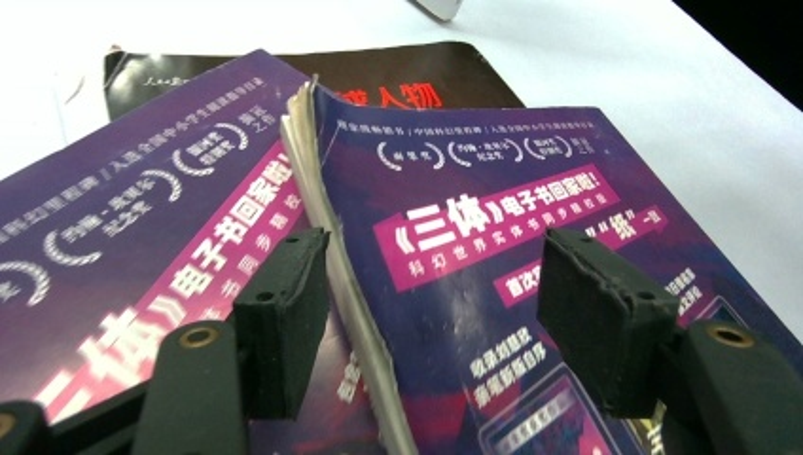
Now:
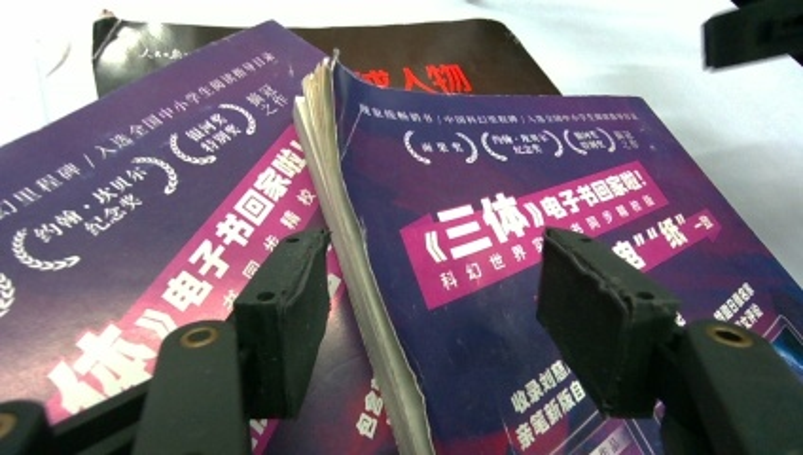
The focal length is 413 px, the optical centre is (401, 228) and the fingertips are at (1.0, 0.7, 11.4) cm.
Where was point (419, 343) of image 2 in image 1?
[389, 319]
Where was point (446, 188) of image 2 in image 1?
[415, 191]
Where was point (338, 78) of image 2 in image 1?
[317, 99]
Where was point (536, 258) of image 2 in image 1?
[496, 249]
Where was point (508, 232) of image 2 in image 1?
[470, 227]
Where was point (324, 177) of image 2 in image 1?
[307, 183]
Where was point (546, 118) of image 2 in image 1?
[508, 128]
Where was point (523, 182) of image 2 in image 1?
[486, 185]
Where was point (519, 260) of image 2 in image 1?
[480, 251]
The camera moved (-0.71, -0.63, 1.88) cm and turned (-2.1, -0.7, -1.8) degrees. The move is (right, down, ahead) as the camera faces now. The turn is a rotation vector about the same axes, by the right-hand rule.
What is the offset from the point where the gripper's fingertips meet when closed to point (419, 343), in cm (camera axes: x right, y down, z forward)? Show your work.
Same point in image 1: (389, 319)
Lens distortion: small
Corrected for the turn = (389, 319) rotated by (2.1, 0.7, 1.8) degrees = (392, 303)
Disparity in y = 303 - 343 = -40 px
Pixels from centre = 303 - 228 = 75 px
Depth = (focal length * move down - pixels from centre * move ahead) / disparity = (413 * (-0.63) - 75 * 1.88) / (-40) = (-260.19 - 141) / (-40) = -401.19 / (-40) = 10.0 cm
Right of the camera = (x - centre x) * depth / focal length = (419 - 401) * 10.0 / 413 = 0.4 cm
Down from the camera = (y - centre y) * depth / focal length = (343 - 228) * 10.0 / 413 = 2.8 cm
From the fingertips = (right, down, depth) - fingertips = (0.4, 2.8, 10.0) - (1.0, 0.7, 11.4) = (-0.6, 2.1, -1.4) cm
Between the fingers? maybe
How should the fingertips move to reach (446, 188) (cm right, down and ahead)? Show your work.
Same point in image 1: (415, 191)
Lens distortion: small
Corrected for the turn = (415, 191) rotated by (2.1, 0.7, 1.8) degrees = (422, 176)
Disparity in x = 422 - 446 = -24 px
Pixels from centre = 422 - 401 = 21 px
Depth = (focal length * move right - pixels from centre * move ahead) / disparity = (413 * (-0.71) - 21 * 1.88) / (-24) = (-293.23 - 39.48) / (-24) = -332.71 / (-24) = 13.9 cm
Right of the camera = (x - centre x) * depth / focal length = (446 - 401) * 13.9 / 413 = 1.5 cm
Down from the camera = (y - centre y) * depth / focal length = (188 - 228) * 13.9 / 413 = -1.3 cm
From the fingertips = (right, down, depth) - fingertips = (1.5, -1.3, 13.9) - (1.0, 0.7, 11.4) = (0.5, -2.0, 2.5) cm
Between the fingers? no
